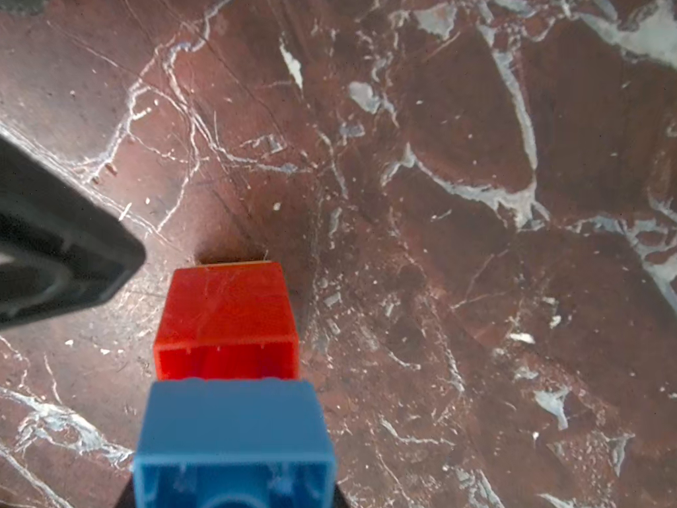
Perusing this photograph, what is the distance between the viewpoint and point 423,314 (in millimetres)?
200

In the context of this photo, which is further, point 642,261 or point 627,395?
point 627,395

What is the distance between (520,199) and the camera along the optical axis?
0.191 m

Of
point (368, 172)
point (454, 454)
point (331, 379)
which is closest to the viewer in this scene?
point (368, 172)

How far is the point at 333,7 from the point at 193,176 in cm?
7.2

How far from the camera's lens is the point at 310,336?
7.59 inches

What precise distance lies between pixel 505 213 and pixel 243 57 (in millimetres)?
114

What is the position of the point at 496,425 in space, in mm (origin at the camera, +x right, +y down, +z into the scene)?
(68, 73, 230)

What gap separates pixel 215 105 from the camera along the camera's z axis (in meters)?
0.151

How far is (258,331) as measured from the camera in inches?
3.84

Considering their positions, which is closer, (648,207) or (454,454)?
(648,207)

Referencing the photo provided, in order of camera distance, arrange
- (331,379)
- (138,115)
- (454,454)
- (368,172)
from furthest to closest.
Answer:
1. (454,454)
2. (331,379)
3. (368,172)
4. (138,115)

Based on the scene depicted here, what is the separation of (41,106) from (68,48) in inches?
0.85

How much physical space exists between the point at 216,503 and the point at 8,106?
144 millimetres

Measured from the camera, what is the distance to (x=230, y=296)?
112mm

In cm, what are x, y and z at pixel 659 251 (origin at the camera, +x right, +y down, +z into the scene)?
(12.1, -0.2, 21.2)

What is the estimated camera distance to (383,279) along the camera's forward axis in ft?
0.625

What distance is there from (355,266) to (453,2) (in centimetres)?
9.2

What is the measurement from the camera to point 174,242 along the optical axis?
165 millimetres

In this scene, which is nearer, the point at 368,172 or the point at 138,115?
the point at 138,115

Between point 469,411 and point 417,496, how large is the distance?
2.00 inches

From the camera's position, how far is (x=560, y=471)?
248 millimetres

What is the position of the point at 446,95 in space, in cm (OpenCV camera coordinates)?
(3.6, -5.3, 17.0)
